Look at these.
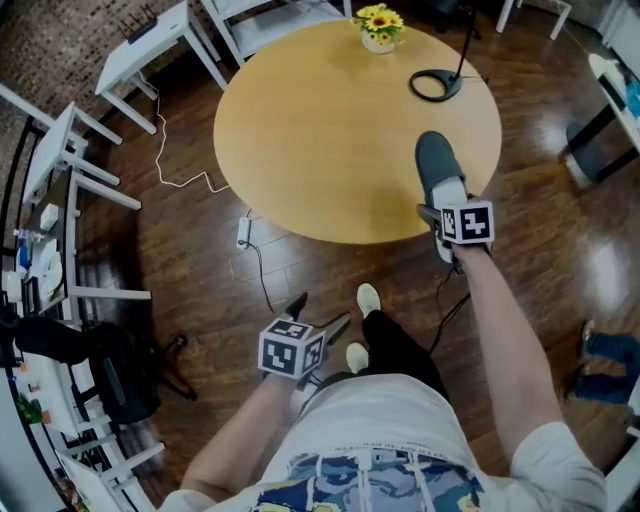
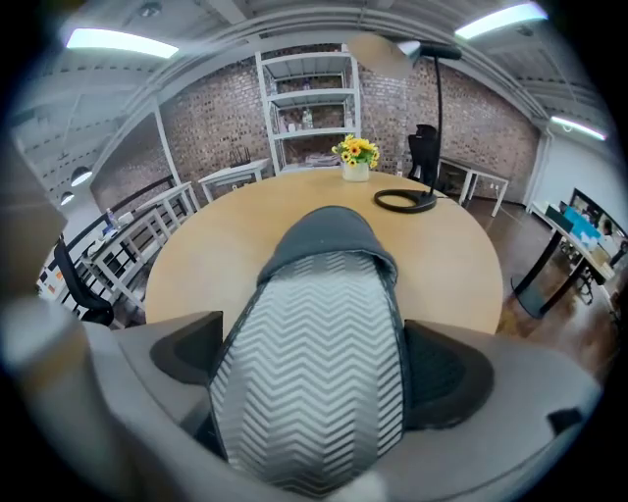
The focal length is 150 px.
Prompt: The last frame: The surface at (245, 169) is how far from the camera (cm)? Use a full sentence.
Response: Along the camera's viewing axis, the surface at (245, 169) is 147.8 cm out.

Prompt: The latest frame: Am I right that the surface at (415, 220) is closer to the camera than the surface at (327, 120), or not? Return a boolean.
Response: True

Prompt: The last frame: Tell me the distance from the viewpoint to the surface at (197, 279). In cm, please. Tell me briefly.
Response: The depth of the surface at (197, 279) is 24.6 cm.

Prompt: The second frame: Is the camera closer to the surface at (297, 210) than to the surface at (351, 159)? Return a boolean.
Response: True

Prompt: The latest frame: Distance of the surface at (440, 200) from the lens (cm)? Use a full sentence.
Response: The distance from the camera to the surface at (440, 200) is 41.1 cm.

